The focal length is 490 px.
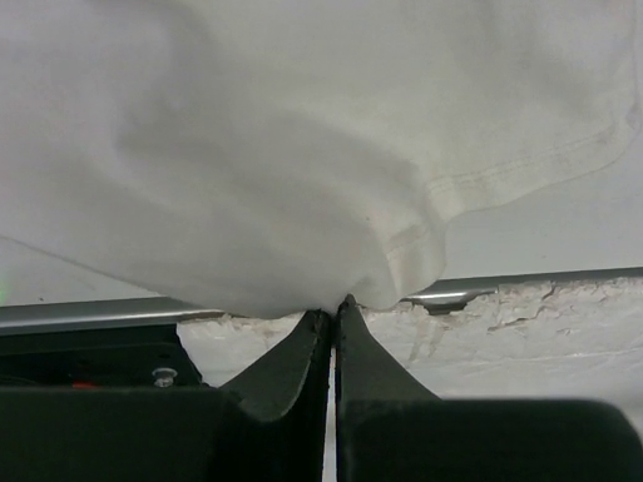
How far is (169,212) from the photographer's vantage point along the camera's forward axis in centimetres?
18.0

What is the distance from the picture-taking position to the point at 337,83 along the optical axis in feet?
0.476

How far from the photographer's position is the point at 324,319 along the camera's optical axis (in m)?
0.123

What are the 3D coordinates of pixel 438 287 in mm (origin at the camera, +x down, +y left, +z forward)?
(24, -59, 244)

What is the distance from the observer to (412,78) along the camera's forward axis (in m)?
0.145

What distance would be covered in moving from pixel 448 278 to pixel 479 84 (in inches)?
4.58

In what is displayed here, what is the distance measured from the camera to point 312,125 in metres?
0.156

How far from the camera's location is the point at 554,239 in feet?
0.716

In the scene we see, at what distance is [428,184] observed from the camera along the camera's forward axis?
176 mm

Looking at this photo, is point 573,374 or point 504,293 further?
point 573,374

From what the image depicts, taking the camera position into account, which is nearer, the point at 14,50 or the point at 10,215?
the point at 14,50

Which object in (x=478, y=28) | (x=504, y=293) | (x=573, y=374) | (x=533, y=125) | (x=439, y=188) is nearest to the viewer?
(x=478, y=28)

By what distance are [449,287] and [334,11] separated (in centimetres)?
15.6

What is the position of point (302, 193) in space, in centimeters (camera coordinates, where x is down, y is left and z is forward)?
(-1.7, 0.6, 17.4)

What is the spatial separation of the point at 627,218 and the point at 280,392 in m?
0.198

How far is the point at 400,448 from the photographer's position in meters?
0.032

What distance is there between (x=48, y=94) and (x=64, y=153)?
0.067ft

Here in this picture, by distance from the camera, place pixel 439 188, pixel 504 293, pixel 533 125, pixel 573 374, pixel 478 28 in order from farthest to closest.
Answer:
pixel 573 374 → pixel 504 293 → pixel 439 188 → pixel 533 125 → pixel 478 28

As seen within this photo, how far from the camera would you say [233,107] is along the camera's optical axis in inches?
5.91

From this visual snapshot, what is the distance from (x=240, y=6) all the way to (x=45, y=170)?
0.087 meters

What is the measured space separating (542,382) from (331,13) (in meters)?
0.335

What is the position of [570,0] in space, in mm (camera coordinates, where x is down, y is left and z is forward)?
(-64, -66, 125)

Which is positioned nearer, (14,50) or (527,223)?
(14,50)
